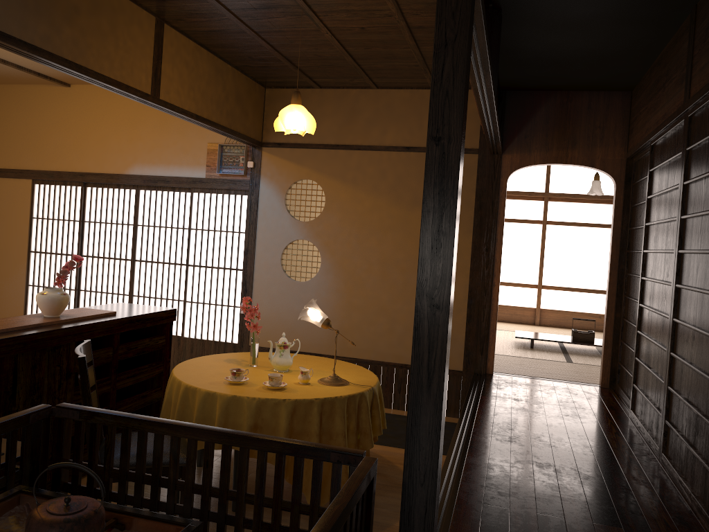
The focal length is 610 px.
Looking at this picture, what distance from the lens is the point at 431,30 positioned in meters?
4.21

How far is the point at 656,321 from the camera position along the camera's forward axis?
154 inches

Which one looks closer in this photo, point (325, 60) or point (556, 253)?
point (325, 60)

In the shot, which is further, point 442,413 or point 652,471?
point 652,471

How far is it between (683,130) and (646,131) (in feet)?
3.69

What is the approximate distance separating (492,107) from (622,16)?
0.94 metres

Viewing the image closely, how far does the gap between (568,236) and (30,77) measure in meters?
10.8

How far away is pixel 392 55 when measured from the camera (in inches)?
190

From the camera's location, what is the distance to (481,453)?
135 inches

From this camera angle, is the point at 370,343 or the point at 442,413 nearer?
the point at 442,413

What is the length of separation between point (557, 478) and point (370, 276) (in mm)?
3034

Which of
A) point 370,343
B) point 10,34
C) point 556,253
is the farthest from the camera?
point 556,253

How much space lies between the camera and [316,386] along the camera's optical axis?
3646 millimetres

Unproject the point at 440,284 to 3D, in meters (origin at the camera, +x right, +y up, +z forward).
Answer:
(0.26, -0.11, 1.84)

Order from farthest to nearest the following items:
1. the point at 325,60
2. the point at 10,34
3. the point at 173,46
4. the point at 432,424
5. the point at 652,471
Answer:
the point at 325,60 → the point at 173,46 → the point at 652,471 → the point at 10,34 → the point at 432,424

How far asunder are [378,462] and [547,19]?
3181 mm

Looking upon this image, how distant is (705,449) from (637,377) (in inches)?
63.4

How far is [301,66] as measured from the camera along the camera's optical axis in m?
5.31

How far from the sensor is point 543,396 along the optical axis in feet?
16.0

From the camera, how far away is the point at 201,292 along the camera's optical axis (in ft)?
27.1

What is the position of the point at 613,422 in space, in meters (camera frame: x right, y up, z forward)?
(1.80, -1.21, 4.27)

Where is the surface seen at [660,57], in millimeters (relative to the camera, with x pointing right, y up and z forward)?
(2129, 1327, 4266)

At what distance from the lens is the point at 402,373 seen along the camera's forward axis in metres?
5.80
